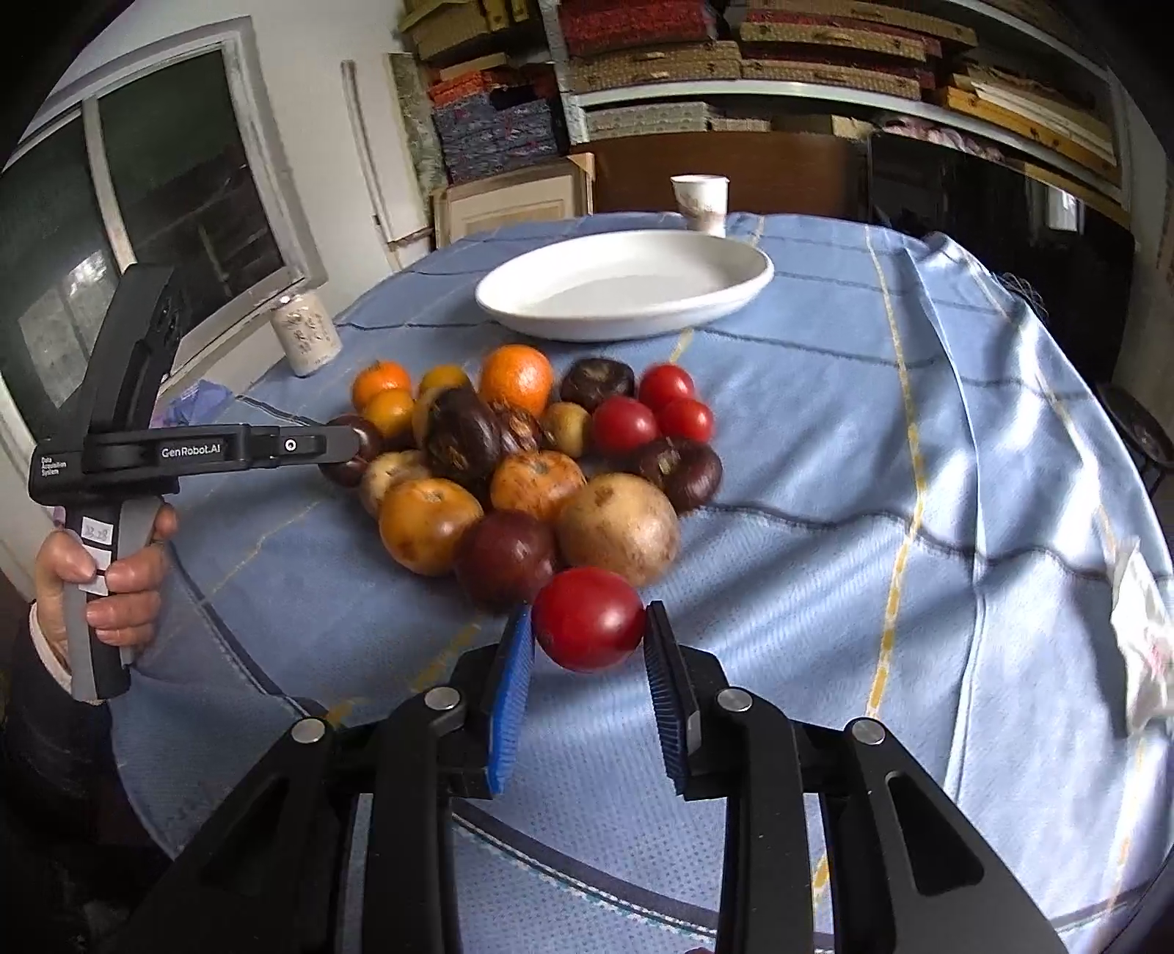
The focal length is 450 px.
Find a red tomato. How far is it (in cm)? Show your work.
Location: (588, 617)
Edges: (550, 581), (626, 657)
Apparent span = √((626 - 550)² + (657 - 581)²) = 107 px
Actual span ≈ 2.9 cm
Depth = focal length × actual span / apparent span = 450 × 2.9 / 107 = 12.2 cm
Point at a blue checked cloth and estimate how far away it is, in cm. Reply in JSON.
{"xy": [902, 544], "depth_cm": 15.4}
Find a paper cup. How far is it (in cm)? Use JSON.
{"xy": [703, 197], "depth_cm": 46.6}
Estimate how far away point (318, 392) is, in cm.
37.3
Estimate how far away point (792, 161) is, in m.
0.925
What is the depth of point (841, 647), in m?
0.136
